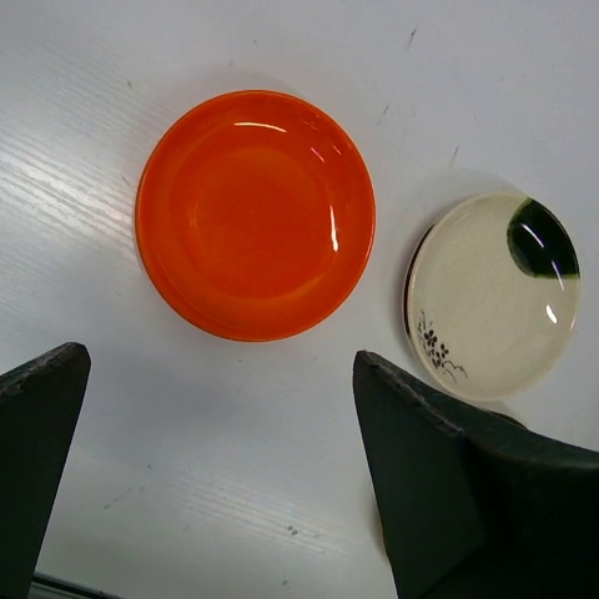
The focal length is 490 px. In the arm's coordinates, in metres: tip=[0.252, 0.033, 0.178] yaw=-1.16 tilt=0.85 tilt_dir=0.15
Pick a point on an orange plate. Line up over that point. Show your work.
Orange plate: at (256, 212)
Going straight down, the gripper lands at: (154, 313)
Offset right in the image ≈ 0.063 m
Offset up in the image ≈ 0.064 m
Image right, in the arm's axes = (cos(yaw), sin(yaw)) = (cos(-1.16), sin(-1.16)) = (0.399, -0.917)
Image up, in the arm's axes = (-sin(yaw), cos(yaw)) = (0.917, 0.399)
Move = offset right × image right + offset up × image up = 0.063 × (0.399, -0.917) + 0.064 × (0.917, 0.399) = (0.084, -0.032) m
Target = tip + move = (0.252, 0.033) + (0.084, -0.032) = (0.336, 0.001) m
Distance to move = √(0.084² + (-0.032)²) = 0.090 m
Lined up already (within 0.02 m)? 0.090 ≥ 0.02, so no
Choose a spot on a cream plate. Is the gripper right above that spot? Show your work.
Cream plate: at (493, 293)
Going straight down, the gripper lands at: (154, 313)
Offset right in the image ≈ 0.251 m
Offset up in the image ≈ 0.012 m
Image right, in the arm's axes = (cos(yaw), sin(yaw)) = (cos(-1.16), sin(-1.16)) = (0.399, -0.917)
Image up, in the arm's axes = (-sin(yaw), cos(yaw)) = (0.917, 0.399)
Move = offset right × image right + offset up × image up = 0.251 × (0.399, -0.917) + 0.012 × (0.917, 0.399) = (0.111, -0.225) m
Target = tip + move = (0.252, 0.033) + (0.111, -0.225) = (0.363, -0.192) m
Distance to move = √(0.111² + (-0.225)²) = 0.251 m
Lined up (within 0.02 m)? 0.251 ≥ 0.02, so no
